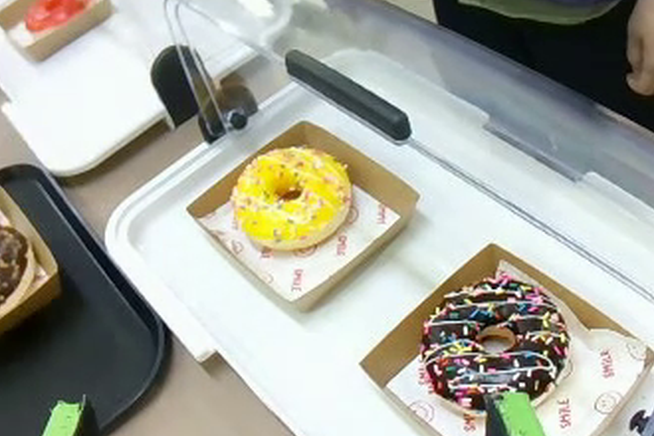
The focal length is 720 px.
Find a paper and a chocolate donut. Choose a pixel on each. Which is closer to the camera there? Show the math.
Paper: at (290, 272), depth ≈ 53.1 cm
Chocolate donut: at (506, 310), depth ≈ 43.9 cm
Compare the depths: 43.9 < 53.1
Answer: chocolate donut
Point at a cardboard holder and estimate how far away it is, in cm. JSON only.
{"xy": [369, 173], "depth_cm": 56.2}
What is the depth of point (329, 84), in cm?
37.3
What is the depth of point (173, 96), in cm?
67.0
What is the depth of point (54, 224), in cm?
63.4
